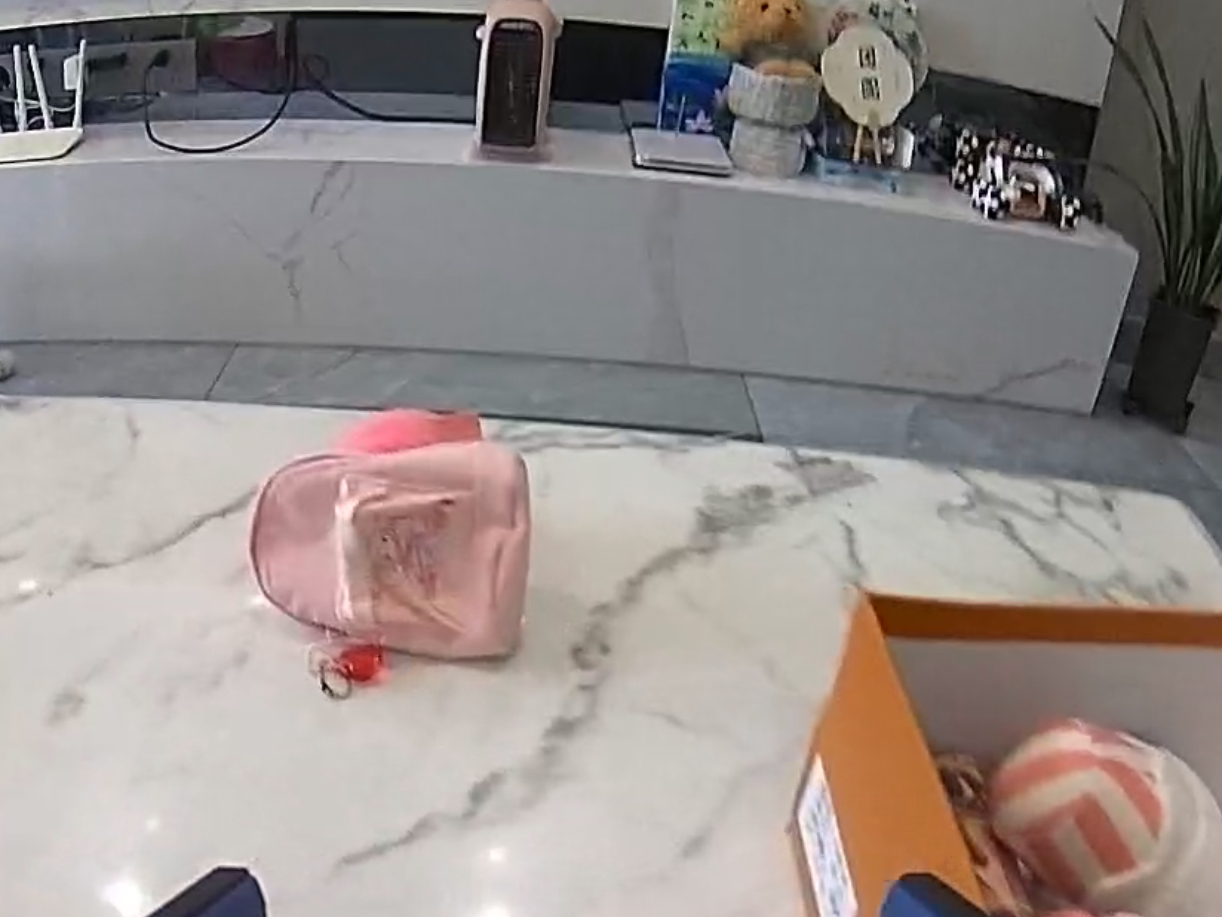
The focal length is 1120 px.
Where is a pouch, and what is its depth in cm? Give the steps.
Position in the image: (393, 551)
Opposite edges: (250, 558), (531, 527)
Apparent span = sqrt((531 - 250)^2 + (558 - 527)^2) = 283 px
True span ≈ 12.7 cm
Depth = focal length * true span / apparent span = 1120 * 12.7 / 283 = 50.3 cm
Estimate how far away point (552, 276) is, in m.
1.603
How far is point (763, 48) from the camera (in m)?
1.539
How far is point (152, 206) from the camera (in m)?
1.505
